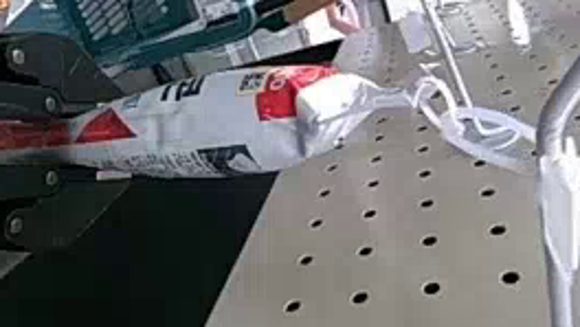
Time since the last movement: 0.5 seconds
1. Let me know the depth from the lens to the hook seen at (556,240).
About 0.080 meters from the camera.
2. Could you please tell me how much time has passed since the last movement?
0.5 seconds
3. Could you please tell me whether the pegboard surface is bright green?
No, it isn't.
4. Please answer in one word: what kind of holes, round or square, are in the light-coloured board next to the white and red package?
Round
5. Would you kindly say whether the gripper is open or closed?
The gripper is closed around a white and red package.
